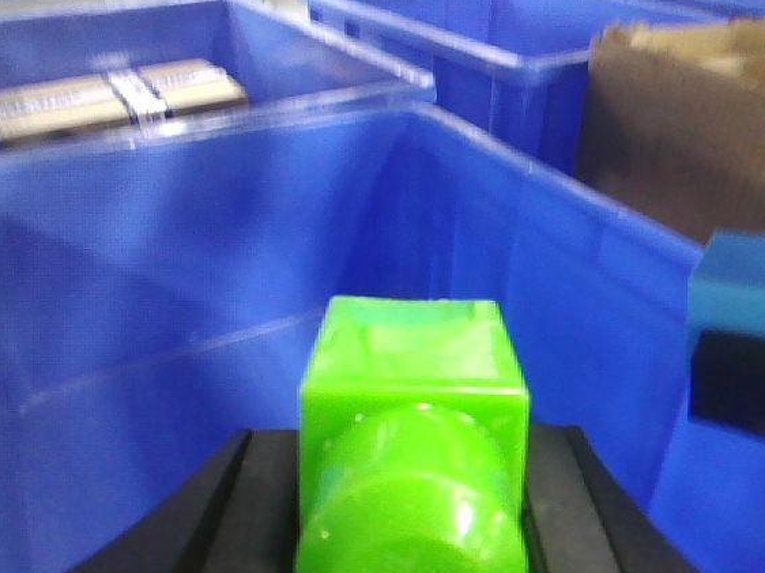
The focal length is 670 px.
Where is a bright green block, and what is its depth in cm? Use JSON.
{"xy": [415, 398], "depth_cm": 8.9}
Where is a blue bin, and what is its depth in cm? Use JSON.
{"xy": [155, 286], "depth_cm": 43.8}
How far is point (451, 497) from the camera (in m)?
0.078
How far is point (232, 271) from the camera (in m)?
0.463
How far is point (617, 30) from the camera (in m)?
0.594
